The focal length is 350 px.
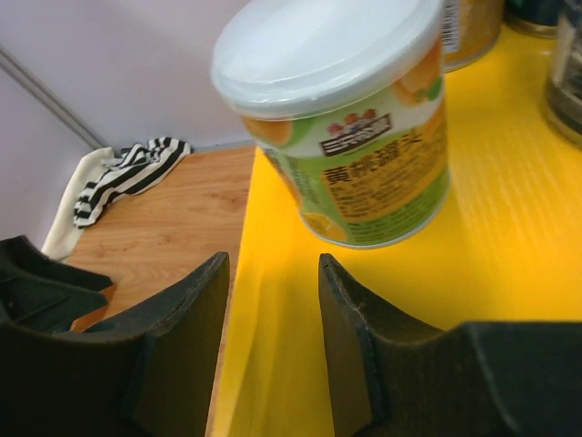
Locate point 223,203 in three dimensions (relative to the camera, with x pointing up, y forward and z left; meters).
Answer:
(0.026, 0.729, 0.134)

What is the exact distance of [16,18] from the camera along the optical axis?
68.2 cm

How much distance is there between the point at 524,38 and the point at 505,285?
141 millimetres

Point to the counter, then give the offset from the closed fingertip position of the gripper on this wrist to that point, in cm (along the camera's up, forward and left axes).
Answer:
(509, 264), offset (0.2, -1.9, -8.8)

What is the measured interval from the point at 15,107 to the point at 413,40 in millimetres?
973

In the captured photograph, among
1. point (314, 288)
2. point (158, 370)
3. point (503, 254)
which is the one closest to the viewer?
point (158, 370)

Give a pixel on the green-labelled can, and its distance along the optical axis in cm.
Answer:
[341, 127], 10.1 cm

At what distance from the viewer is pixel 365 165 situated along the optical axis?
0.375ft

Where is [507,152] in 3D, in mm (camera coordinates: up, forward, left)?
(28, 155, -97)

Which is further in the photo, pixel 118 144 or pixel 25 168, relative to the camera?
pixel 118 144

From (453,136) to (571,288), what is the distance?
0.277 feet

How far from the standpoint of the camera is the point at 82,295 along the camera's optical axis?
0.360m

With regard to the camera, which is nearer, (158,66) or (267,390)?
(267,390)

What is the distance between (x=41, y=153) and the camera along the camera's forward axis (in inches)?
33.04

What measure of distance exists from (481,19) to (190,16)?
564mm

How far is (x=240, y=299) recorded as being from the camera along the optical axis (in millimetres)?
164

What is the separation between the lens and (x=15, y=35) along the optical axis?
2.343 ft

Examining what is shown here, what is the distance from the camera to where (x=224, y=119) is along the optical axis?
0.800m

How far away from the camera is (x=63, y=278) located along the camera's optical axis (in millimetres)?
431
